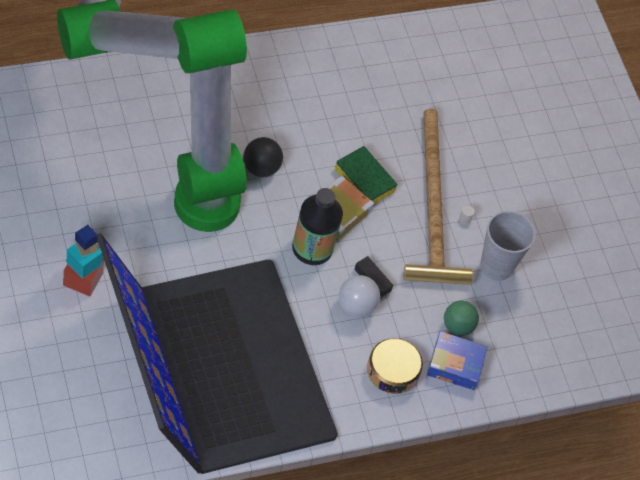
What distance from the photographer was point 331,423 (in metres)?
2.855

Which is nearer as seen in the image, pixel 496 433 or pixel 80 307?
pixel 80 307

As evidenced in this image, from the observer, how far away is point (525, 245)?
9.873 feet

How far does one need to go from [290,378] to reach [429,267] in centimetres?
31.0

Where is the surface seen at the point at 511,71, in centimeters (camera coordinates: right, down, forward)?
(34.0, -29.9, 328.8)

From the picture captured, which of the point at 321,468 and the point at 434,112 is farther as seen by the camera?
the point at 321,468

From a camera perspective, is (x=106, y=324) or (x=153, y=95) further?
(x=153, y=95)

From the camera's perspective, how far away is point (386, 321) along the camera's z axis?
297.9 centimetres

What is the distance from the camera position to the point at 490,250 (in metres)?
2.981

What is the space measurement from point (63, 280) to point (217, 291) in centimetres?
24.4

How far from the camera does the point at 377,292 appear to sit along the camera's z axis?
2942 millimetres

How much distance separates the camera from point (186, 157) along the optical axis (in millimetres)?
2937

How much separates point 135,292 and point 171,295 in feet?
0.329

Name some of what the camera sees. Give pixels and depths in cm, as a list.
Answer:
- ball [461,318]: 294.0 cm
- box [457,360]: 292.6 cm

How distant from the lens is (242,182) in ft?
9.684

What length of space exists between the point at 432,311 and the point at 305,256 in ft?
0.737

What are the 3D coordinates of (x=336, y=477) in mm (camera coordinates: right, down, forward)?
(33, 476, 3708)

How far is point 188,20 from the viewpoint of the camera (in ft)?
9.088
